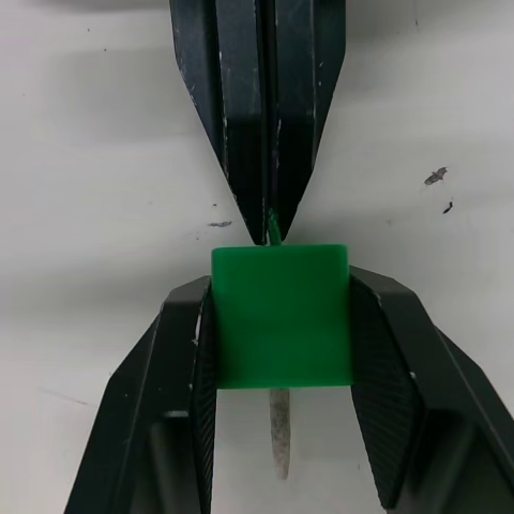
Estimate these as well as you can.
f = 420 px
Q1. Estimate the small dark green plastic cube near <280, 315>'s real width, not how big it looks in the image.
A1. 1.0 inches

